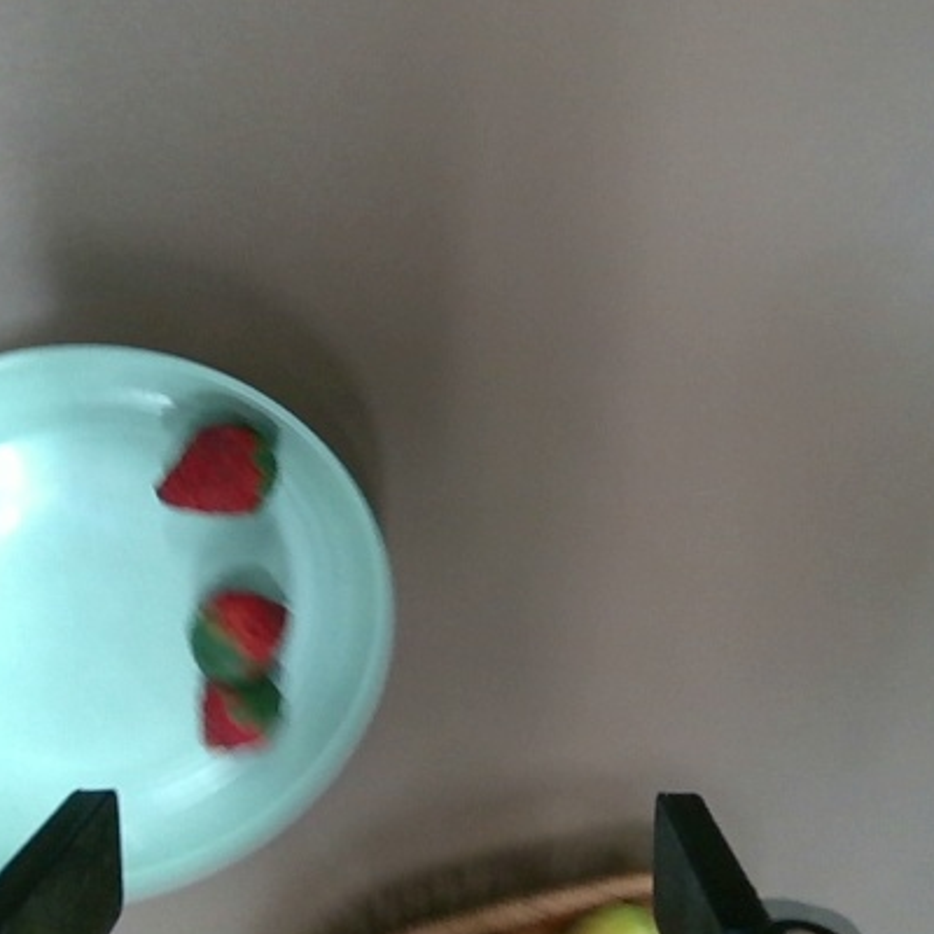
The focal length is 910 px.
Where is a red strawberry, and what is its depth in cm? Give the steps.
Pixel: (225, 470)
Edges: (198, 510), (256, 430)
Size in the image = √((256 − 198)² + (510 − 430)²) = 99 px
Physical size ≈ 3.2 cm
Distance = focal length × physical size / size in the image = 910 × 3.2 / 99 = 29.4 cm
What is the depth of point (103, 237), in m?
0.288
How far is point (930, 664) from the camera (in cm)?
47.9
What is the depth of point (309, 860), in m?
0.379
